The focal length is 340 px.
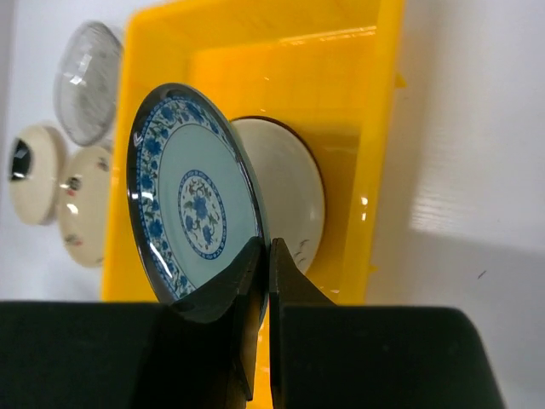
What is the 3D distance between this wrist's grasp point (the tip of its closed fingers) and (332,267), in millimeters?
119

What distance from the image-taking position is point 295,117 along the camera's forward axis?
27.5 centimetres

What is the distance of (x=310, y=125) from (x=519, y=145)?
141mm

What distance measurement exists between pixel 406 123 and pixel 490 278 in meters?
0.113

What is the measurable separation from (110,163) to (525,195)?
1.358ft

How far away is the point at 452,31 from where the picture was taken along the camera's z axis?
0.216 metres

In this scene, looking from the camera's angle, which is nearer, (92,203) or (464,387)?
(464,387)

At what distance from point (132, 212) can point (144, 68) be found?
15.7 cm

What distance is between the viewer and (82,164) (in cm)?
43.5

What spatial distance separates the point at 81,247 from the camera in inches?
17.10

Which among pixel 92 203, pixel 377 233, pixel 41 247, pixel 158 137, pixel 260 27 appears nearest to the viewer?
pixel 158 137

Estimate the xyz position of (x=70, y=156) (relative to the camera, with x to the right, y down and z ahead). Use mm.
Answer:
(-297, -64, 468)

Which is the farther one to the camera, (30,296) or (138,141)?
(30,296)

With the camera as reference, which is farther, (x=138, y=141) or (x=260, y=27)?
(x=260, y=27)

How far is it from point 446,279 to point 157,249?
0.192 meters

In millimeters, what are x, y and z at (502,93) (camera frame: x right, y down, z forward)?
(136, -66, 201)

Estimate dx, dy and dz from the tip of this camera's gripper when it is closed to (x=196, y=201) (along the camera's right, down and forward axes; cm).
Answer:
(-4.3, -1.9, 4.8)

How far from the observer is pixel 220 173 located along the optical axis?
0.176m

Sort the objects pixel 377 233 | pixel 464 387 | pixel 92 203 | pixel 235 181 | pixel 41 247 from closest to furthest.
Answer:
pixel 464 387
pixel 235 181
pixel 377 233
pixel 92 203
pixel 41 247

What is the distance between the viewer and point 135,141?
0.212m

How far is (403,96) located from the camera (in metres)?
0.232

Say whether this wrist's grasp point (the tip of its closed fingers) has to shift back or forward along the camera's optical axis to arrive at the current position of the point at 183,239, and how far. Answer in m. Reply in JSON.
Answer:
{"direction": "forward", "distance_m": 0.062}

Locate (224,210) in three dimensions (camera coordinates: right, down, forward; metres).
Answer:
(-0.030, 0.004, 0.179)

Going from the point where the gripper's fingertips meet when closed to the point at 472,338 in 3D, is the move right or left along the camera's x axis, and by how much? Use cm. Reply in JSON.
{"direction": "right", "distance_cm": 2.4}

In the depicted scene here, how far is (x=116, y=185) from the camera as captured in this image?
0.306 metres

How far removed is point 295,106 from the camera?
0.902ft

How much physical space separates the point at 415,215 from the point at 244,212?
0.125 meters
